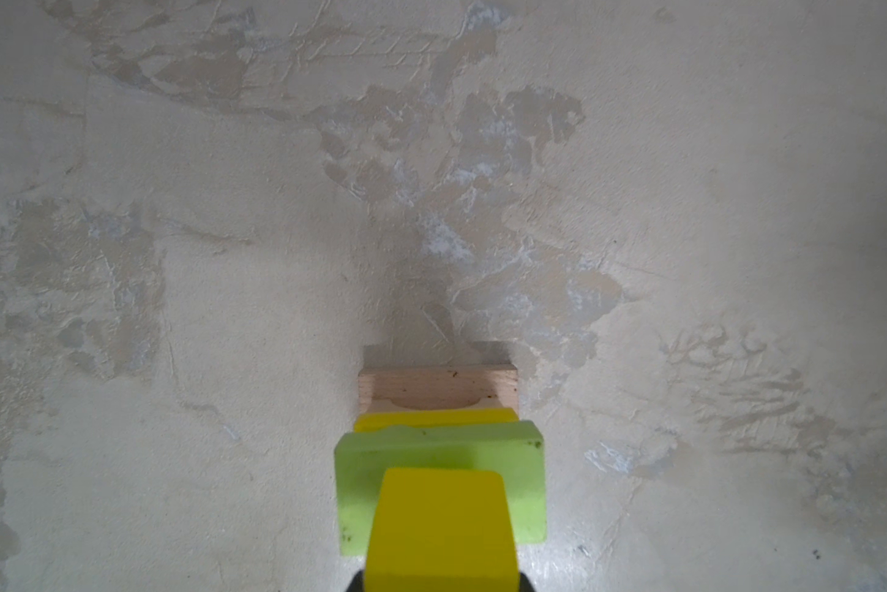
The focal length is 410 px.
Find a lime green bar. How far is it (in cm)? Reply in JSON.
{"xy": [502, 448], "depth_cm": 11.7}
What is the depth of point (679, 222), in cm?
20.3
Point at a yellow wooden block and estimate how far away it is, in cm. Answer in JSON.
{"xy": [441, 555], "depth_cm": 7.9}
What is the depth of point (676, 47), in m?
0.198
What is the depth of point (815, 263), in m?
0.206
